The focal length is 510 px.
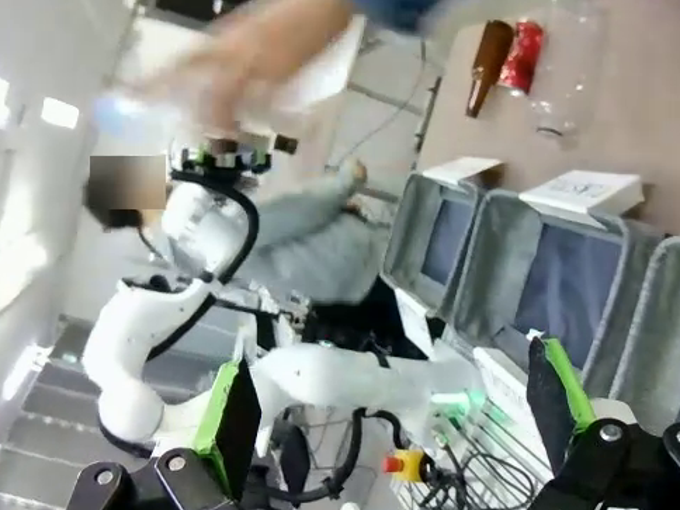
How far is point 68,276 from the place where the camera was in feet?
17.31

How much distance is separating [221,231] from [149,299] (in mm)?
195

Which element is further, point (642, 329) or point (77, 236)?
point (77, 236)

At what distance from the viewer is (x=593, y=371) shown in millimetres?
473

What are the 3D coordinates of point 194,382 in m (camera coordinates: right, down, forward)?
(-1.558, 1.361, 5.210)

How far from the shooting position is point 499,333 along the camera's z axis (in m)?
0.74

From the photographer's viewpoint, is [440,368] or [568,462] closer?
[568,462]

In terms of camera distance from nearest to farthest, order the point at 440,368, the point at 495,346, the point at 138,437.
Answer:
the point at 495,346 < the point at 138,437 < the point at 440,368

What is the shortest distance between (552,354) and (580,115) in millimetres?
666

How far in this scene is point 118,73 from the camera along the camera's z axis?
507.9 centimetres

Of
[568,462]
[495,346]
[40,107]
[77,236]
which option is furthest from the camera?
[77,236]

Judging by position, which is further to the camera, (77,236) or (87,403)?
(77,236)

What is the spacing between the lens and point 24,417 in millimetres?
3428

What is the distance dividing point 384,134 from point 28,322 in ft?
11.23

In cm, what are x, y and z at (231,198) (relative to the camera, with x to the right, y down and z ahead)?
(-19.6, -10.0, 90.4)

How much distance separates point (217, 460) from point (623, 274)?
463mm

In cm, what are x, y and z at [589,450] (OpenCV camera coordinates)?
(5.0, 4.0, 9.0)

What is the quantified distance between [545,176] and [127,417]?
2.691ft

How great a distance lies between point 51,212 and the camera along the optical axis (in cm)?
416.3

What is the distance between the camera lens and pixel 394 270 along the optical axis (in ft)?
3.35

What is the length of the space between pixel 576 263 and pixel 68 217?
5158 mm

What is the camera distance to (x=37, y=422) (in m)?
3.46

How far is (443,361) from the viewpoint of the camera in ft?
3.43
